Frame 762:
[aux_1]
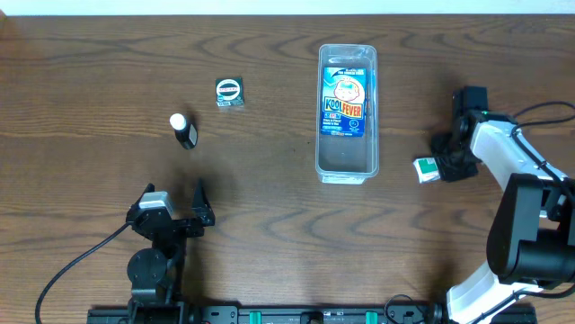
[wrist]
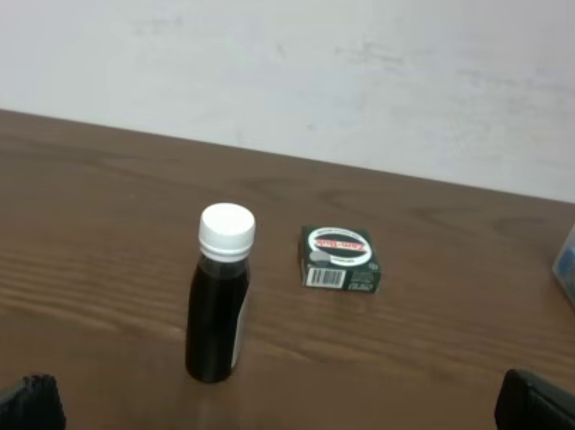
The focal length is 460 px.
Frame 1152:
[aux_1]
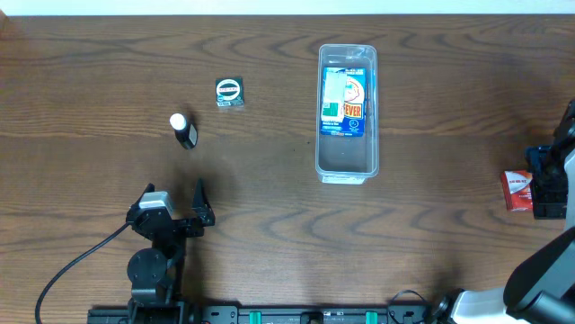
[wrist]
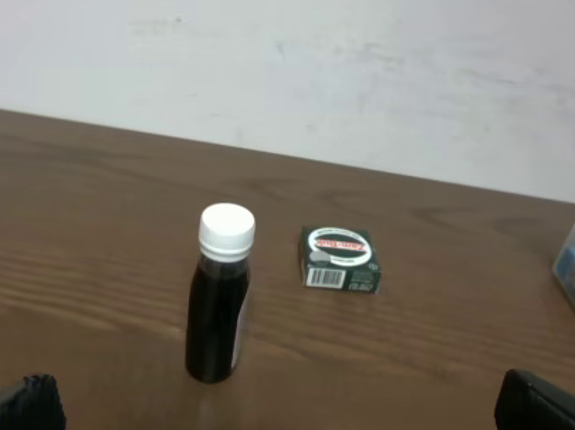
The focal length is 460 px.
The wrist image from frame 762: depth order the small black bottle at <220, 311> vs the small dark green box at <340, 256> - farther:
the small dark green box
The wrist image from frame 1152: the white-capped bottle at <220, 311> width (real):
1.2 inches
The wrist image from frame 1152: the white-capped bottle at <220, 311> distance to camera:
10.4 inches
